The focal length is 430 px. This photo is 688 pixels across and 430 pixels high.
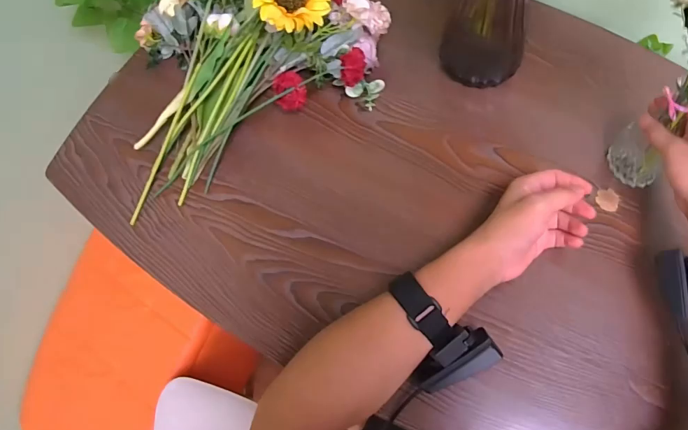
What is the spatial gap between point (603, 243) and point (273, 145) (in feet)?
1.228

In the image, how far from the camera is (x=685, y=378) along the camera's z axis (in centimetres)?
31.6

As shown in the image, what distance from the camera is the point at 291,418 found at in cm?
29.9

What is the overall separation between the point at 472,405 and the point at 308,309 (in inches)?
6.80

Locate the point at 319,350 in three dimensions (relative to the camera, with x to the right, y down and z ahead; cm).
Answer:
(-2.3, 10.3, 32.4)

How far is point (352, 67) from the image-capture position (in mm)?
441

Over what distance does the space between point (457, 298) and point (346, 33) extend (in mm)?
319

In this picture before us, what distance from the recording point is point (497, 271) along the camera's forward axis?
33.7cm

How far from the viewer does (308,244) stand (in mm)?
434

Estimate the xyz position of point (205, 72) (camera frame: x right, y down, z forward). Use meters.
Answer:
(-0.177, -0.163, 0.484)

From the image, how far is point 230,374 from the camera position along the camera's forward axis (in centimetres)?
79.0

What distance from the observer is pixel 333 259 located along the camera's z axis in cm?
42.2

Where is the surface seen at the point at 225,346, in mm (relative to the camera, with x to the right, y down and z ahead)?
(-238, 244, 777)

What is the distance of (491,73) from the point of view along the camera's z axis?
458mm

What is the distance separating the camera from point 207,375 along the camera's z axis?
775 millimetres
